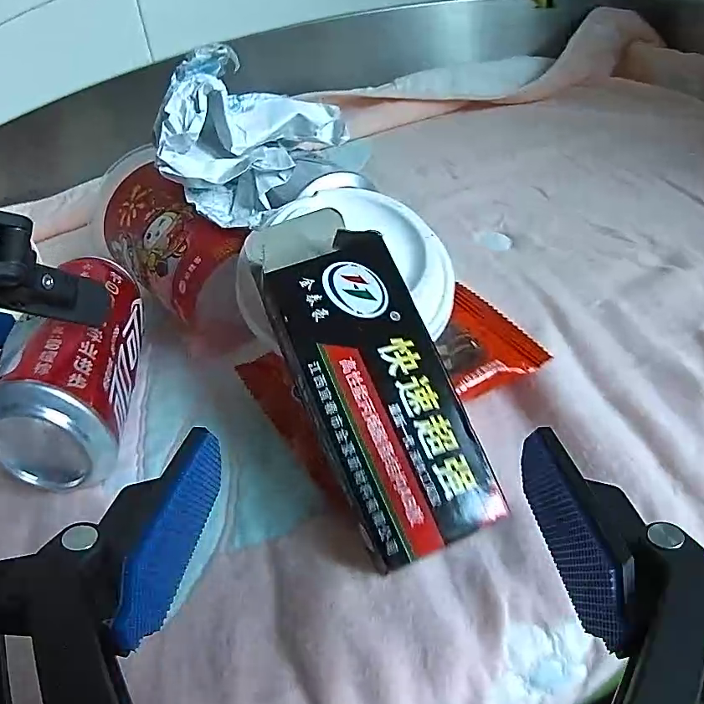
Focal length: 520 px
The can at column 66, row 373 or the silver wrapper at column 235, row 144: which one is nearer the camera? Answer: The can
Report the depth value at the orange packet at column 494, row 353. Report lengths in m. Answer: About 0.20 m
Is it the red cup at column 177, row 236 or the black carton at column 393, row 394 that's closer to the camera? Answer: The black carton
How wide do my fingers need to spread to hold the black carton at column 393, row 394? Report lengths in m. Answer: About 0.05 m
